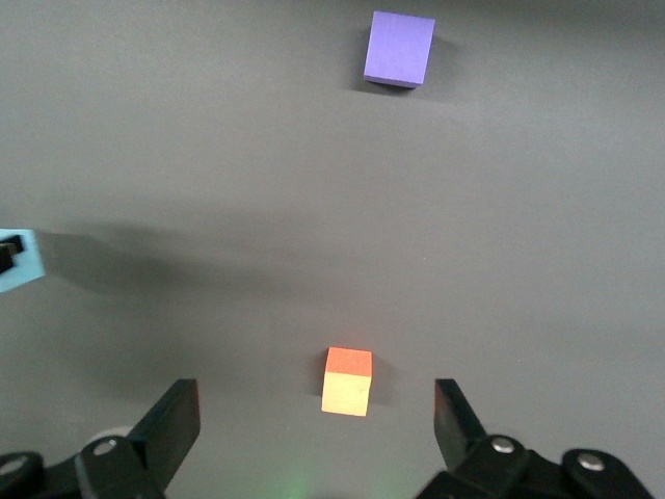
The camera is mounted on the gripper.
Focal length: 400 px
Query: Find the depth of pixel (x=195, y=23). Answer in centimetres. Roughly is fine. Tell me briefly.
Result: Pixel (x=195, y=23) is at a depth of 46 cm.
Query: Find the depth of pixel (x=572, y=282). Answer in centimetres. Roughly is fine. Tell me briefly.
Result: Pixel (x=572, y=282) is at a depth of 52 cm.
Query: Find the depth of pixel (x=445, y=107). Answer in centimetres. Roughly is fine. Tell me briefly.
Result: Pixel (x=445, y=107) is at a depth of 47 cm.
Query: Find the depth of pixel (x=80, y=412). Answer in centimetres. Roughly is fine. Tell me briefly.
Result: Pixel (x=80, y=412) is at a depth of 64 cm.
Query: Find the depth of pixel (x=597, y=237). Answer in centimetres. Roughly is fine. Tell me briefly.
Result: Pixel (x=597, y=237) is at a depth of 50 cm.
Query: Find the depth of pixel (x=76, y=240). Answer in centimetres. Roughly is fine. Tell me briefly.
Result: Pixel (x=76, y=240) is at a depth of 55 cm.
